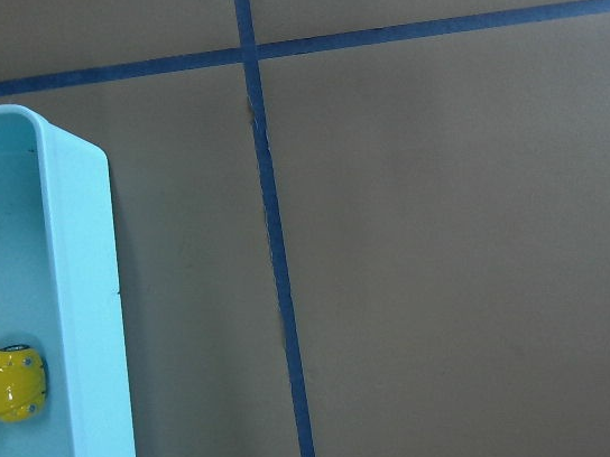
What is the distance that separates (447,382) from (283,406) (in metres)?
0.12

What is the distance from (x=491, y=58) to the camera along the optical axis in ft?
1.17

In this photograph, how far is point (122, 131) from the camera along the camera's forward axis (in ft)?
1.20

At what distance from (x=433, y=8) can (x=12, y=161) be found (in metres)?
0.31

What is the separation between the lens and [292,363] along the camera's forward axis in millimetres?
370

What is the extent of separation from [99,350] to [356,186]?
19.6cm

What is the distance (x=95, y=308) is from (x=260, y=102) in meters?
0.17

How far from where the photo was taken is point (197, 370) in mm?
372

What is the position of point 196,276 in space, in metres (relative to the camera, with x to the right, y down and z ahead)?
(-0.076, 0.034, 0.368)

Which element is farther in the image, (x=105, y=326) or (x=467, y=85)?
(x=467, y=85)

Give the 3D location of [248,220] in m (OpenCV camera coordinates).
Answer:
(-0.040, -0.006, 0.366)

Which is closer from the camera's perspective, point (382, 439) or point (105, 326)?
point (105, 326)

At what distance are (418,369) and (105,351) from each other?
211 millimetres

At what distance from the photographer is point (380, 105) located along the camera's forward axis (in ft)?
1.18

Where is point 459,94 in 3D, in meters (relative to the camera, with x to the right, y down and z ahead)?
(0.108, -0.094, 0.358)

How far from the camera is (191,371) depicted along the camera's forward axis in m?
0.37

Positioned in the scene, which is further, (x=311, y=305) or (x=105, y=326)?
(x=311, y=305)

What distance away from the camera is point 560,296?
0.36 metres

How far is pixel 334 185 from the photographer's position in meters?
0.36

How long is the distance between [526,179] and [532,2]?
0.12 m

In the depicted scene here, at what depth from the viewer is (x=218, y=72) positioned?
0.36 meters
